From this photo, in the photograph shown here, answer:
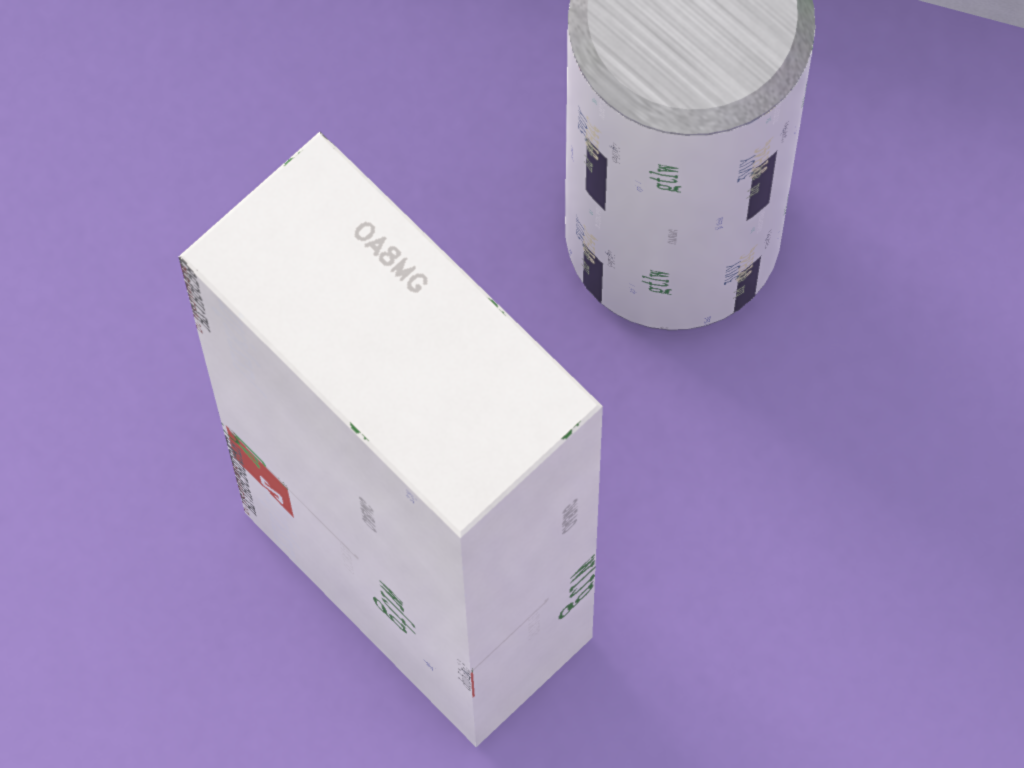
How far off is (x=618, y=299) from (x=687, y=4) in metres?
0.121

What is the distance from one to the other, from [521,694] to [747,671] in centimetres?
5.5

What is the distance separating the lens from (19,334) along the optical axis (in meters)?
0.938

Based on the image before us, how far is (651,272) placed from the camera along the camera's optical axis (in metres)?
0.896

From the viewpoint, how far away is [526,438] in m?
0.742

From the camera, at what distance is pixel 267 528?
2.994ft

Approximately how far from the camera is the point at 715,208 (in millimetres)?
857

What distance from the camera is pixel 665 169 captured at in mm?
834

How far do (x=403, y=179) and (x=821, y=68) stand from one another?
0.109 metres

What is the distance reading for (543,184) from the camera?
3.116 feet

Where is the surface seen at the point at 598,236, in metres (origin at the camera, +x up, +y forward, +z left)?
(0.034, 0.894, -0.020)

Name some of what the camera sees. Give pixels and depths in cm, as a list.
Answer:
- can [681, 150]: 82.2 cm

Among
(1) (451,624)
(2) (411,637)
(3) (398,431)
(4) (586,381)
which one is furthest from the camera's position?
(4) (586,381)

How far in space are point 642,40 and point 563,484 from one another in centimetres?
10.6

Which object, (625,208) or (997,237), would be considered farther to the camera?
(997,237)

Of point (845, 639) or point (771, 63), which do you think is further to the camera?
point (845, 639)

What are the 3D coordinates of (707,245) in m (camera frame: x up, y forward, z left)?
(0.032, 0.879, -0.045)

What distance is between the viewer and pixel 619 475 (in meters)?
0.926
